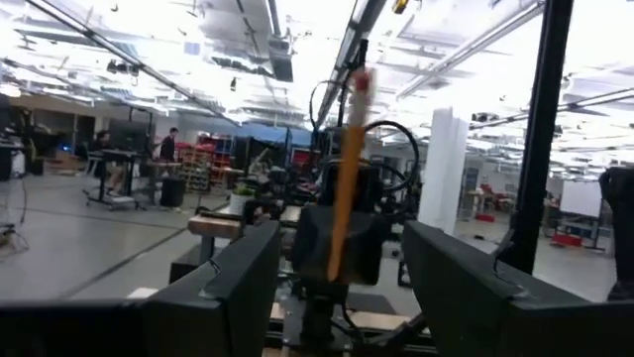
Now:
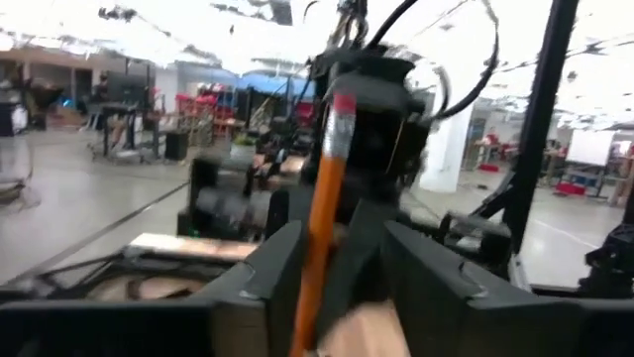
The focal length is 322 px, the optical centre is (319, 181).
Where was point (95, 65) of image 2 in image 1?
[99, 113]
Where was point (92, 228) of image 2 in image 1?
[79, 277]
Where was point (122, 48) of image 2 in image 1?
[127, 96]
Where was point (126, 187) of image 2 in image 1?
[118, 234]
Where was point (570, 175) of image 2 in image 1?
[565, 225]
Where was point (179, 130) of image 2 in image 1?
[177, 176]
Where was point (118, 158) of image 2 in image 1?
[113, 204]
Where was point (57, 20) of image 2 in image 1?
[68, 71]
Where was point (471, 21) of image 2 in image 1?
[460, 80]
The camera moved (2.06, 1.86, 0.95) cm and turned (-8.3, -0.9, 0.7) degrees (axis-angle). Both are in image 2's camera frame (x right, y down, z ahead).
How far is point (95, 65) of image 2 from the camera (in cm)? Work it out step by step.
Same point in image 1: (99, 113)
Lens distortion: small
Without the rotation = (99, 113) rotated by (8.3, 0.9, -0.7) degrees = (96, 66)
Parallax in x = 96 - 95 = 1 px, too small to triangulate
Estimated depth ~ 488.3 cm
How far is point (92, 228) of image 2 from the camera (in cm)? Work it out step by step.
Same point in image 1: (79, 277)
Lens distortion: small
Without the rotation = (79, 277) rotated by (8.3, 0.9, -0.7) degrees = (95, 230)
Parallax in x = 95 - 92 = 3 px, too small to triangulate
Estimated depth ~ 273.3 cm
